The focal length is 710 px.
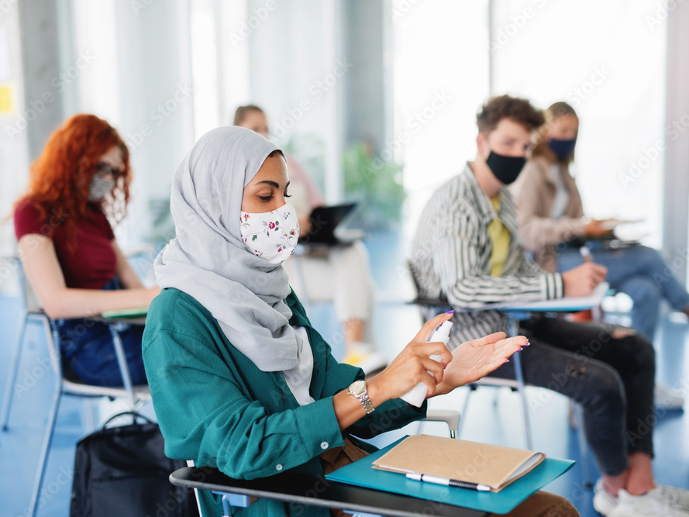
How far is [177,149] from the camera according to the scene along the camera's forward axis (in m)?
5.91

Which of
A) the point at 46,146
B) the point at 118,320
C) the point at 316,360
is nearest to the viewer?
the point at 316,360

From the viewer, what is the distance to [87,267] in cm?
259

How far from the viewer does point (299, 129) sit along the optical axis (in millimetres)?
5719

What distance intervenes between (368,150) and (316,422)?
4570 millimetres

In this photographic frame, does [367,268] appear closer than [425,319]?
No

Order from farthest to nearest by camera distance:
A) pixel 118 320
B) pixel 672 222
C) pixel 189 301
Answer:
1. pixel 672 222
2. pixel 118 320
3. pixel 189 301

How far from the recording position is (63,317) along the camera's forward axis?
2329mm

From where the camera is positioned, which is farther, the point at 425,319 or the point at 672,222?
the point at 672,222

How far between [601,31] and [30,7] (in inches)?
165

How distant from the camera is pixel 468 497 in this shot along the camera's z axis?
3.55 feet

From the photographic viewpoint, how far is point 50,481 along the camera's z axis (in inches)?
105

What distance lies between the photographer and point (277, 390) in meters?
1.42

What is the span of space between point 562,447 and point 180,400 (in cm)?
213

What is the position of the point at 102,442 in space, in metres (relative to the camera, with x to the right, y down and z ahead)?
(-0.57, 0.44, 1.70)

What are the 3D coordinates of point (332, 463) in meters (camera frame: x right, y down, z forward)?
(-0.03, 0.42, 1.47)

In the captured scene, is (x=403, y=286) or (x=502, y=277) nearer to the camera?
(x=502, y=277)

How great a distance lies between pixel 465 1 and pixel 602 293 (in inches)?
134

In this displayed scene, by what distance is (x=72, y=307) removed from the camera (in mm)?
2325

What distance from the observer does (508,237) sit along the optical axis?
2616mm

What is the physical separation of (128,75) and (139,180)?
2.71 ft

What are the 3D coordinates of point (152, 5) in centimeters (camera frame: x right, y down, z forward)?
(-151, -199, 562)

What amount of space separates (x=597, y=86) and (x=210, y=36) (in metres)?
2.98
